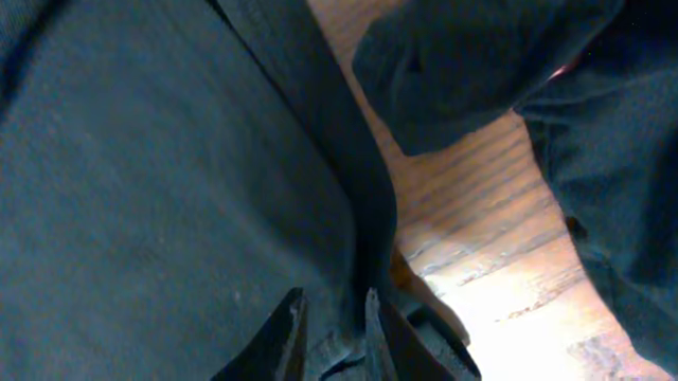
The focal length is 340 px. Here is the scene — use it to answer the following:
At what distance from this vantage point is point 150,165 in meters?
0.129

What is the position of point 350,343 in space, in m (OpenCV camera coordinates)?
(0.005, 0.054, 0.120)

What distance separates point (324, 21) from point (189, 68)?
0.050 m

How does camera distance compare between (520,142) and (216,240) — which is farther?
(216,240)

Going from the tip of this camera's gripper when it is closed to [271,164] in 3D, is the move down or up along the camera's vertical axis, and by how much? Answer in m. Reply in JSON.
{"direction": "up", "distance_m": 0.043}

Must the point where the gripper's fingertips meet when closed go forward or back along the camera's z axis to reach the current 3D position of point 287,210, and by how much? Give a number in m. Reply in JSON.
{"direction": "forward", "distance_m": 0.025}

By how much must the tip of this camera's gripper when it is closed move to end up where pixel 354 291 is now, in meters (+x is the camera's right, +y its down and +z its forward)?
(0.007, 0.000, 0.023)

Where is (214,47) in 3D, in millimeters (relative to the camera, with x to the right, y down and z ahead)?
(-42, -49, 119)

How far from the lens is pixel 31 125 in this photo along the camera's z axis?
0.449 ft

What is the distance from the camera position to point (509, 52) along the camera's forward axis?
7.7 cm

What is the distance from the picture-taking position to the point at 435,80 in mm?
79

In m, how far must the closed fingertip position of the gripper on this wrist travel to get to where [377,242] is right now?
0.031

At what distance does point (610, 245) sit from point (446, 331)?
0.055 metres

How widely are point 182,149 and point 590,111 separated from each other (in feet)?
0.418

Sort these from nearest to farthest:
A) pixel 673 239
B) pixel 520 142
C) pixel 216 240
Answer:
pixel 673 239, pixel 520 142, pixel 216 240

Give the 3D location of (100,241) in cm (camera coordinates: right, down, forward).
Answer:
(-9.6, 2.2, 13.9)

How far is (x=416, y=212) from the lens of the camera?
0.385 feet

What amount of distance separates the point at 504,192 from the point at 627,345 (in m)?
0.063

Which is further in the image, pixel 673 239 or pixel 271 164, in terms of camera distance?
pixel 271 164

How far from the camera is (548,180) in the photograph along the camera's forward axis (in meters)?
0.103

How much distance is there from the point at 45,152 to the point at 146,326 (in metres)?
0.082

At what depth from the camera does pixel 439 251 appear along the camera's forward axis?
117mm

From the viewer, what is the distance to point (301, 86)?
116 millimetres

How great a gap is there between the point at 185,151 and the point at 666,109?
141 millimetres

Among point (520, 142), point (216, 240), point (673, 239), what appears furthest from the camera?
point (216, 240)

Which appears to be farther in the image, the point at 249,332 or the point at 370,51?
the point at 249,332

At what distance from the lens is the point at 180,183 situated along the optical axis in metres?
0.128
